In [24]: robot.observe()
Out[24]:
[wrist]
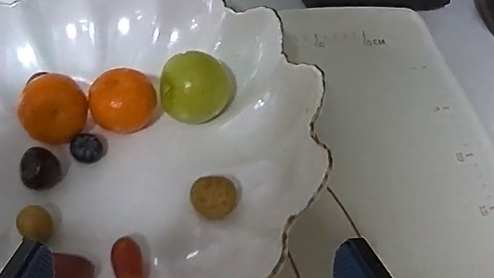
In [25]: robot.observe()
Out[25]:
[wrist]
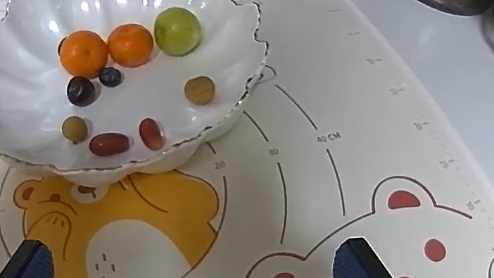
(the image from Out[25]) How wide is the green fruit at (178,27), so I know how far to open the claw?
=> 4.8 cm.
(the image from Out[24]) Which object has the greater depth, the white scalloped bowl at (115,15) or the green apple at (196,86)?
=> The white scalloped bowl.
